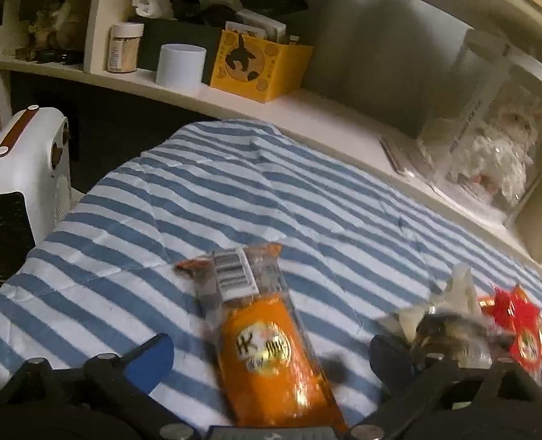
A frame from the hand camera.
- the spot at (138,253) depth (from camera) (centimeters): 17.6
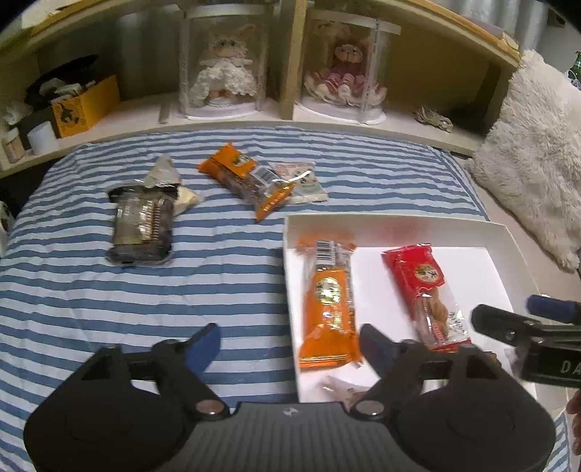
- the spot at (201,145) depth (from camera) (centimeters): 36.7
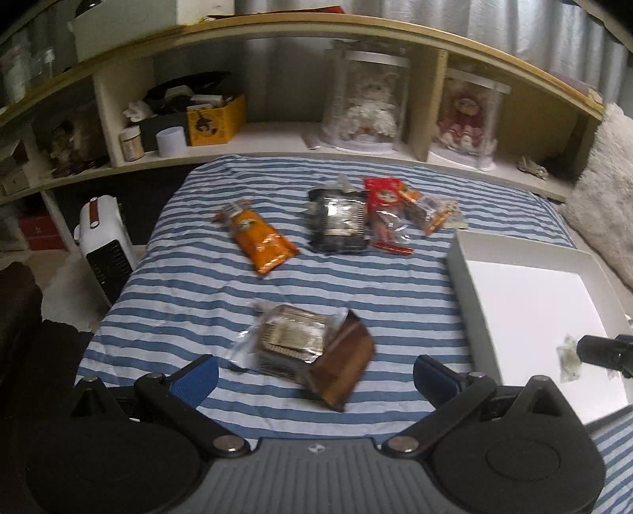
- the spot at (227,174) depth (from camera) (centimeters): 48.3
